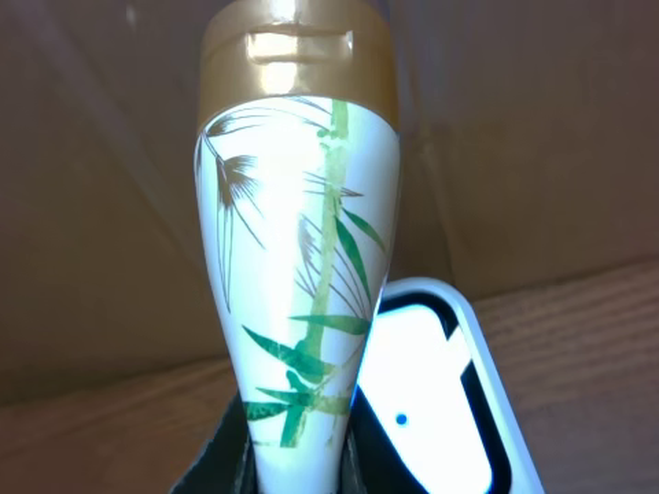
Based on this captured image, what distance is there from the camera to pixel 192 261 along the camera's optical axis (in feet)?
0.88

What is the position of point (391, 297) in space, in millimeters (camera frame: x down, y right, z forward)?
(21, 26, 193)

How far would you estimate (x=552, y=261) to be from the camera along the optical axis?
284mm

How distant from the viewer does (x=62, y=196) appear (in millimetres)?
230

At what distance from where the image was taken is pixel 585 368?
9.34 inches

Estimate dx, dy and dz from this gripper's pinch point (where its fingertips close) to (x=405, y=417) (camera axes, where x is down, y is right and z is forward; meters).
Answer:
(0.030, 0.035, 0.075)

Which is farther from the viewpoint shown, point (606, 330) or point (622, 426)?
point (606, 330)

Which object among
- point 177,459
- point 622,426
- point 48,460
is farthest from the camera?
point 48,460

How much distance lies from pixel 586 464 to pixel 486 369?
8.6 centimetres

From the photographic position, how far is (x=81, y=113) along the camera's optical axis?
0.658 ft

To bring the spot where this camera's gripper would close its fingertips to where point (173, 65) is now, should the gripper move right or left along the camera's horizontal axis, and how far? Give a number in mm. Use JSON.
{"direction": "left", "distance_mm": 61}

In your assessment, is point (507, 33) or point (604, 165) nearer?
point (507, 33)

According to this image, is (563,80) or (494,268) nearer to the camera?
(563,80)

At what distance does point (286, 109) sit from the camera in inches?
2.94

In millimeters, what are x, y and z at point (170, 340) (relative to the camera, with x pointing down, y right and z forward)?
(69, -116, 317)

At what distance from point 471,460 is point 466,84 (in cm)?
15.6

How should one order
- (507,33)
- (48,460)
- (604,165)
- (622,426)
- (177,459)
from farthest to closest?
(48,460) > (177,459) > (604,165) > (622,426) > (507,33)

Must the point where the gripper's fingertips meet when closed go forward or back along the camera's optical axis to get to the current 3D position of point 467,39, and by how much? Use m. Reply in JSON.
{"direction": "forward", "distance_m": 0.098}

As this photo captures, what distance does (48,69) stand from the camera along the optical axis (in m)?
0.19

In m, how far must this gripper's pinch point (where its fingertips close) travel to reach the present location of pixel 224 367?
0.24

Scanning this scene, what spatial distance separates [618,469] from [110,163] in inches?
10.86

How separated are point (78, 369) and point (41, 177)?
0.594 ft

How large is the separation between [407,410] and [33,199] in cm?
21.8

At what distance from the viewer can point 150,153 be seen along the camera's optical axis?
21.7 centimetres

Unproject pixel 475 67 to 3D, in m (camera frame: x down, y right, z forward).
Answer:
(-0.080, 0.065, 0.202)

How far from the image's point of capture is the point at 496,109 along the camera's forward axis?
0.706 feet

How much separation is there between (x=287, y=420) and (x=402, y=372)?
117mm
